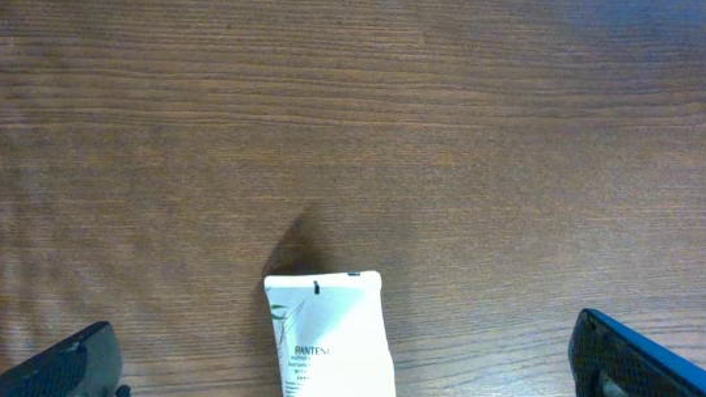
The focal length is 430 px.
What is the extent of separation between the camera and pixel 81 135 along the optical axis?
24.5 centimetres

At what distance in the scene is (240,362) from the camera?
10.31 inches

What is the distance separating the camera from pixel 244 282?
261 millimetres

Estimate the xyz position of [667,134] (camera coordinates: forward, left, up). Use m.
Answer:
(0.297, -0.214, 0.044)

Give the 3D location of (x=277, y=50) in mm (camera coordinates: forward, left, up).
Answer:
(259, 47, 91)

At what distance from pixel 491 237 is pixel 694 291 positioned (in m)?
0.153

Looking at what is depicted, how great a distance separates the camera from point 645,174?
0.968ft

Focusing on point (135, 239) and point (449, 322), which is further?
point (449, 322)

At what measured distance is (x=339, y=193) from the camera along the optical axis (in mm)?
267

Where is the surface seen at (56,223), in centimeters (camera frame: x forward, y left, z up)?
(24.5, 17.7, -1.5)

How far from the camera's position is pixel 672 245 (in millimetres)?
300

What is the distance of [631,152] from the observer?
0.293 metres

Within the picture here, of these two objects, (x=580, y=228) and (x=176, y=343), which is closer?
(x=176, y=343)

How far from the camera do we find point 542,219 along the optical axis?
28.6cm

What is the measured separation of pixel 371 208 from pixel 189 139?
12.0 cm

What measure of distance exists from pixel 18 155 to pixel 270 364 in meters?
0.197

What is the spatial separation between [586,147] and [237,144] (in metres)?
0.228

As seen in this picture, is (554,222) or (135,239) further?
(554,222)

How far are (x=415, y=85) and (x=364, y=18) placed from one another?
0.053 metres

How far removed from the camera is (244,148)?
258 millimetres

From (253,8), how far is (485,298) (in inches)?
9.28
